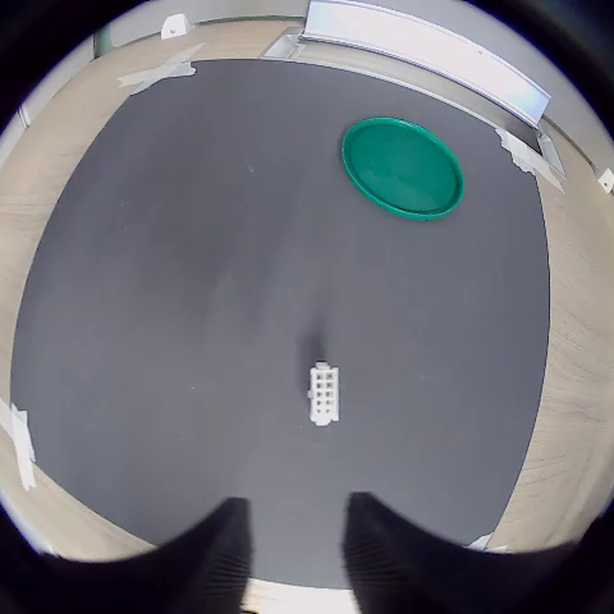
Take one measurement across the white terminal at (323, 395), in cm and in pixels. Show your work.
True span ≈ 3.0 cm
Edge pixels: (323, 362), (323, 425)
Span in the image = 425 − 362 = 63 px
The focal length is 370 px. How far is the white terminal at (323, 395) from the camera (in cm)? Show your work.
Distance from the camera = focal length × true span ÷ span in the image = 370 × 3.0 ÷ 63 = 17.6 cm
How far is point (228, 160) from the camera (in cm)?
20.6
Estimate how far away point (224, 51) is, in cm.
24.0
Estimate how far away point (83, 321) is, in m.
0.18
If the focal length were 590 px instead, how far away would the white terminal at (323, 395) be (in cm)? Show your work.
Distance from the camera = focal length × true span ÷ span in the image = 590 × 3.0 ÷ 63 = 28.1 cm
